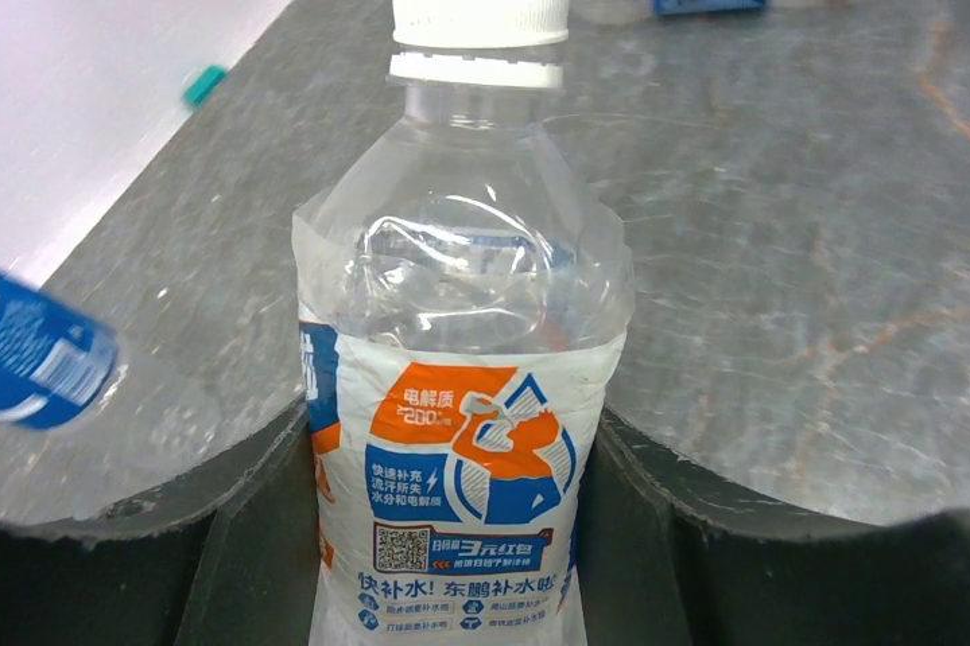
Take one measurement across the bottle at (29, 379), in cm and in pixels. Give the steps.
Real size ≈ 6.4 cm
Edges: (10, 422), (63, 304)
Size in the image = √((63 - 10)² + (422 - 304)²) = 129 px
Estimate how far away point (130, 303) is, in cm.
48.7
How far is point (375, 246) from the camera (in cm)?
8.8
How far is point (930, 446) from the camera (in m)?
0.260
